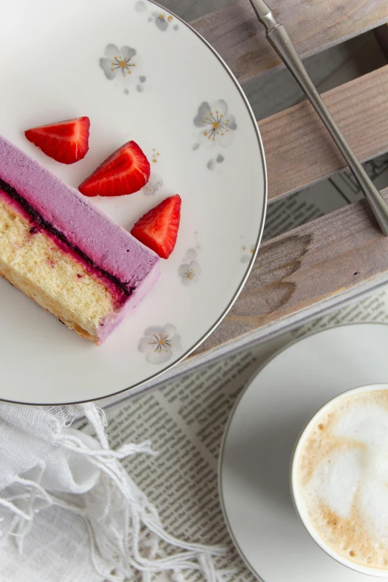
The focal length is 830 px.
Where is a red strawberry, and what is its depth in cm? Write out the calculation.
Position in the image: (119, 173)
Endpoints: (82, 193), (146, 157)
Size in pixels = √((146 − 82)² + (193 − 157)²) = 73 px
Physical size ≈ 3.2 cm
Distance = focal length × physical size / size in pixels = 830 × 3.2 / 73 = 36.4 cm
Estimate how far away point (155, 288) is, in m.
0.37
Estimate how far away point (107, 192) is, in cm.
37.2
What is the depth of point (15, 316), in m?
0.37
